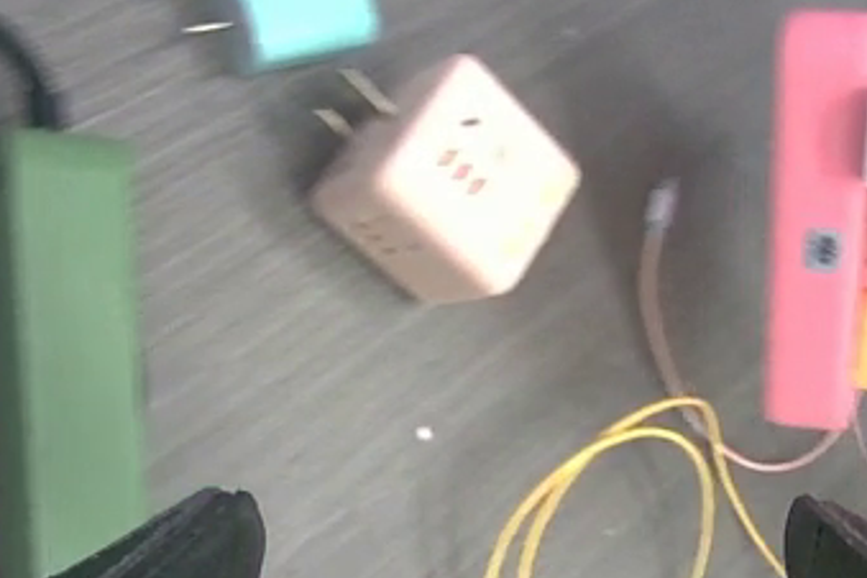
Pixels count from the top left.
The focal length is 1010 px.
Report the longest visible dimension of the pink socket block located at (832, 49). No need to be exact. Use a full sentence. Taking its longest dimension, the pink socket block located at (832, 49) measures about 6 in.
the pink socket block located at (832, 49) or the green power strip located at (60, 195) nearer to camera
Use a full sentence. Of the pink socket block located at (832, 49) and the green power strip located at (60, 195), the camera is closer to the green power strip.
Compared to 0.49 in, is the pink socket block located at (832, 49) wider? yes
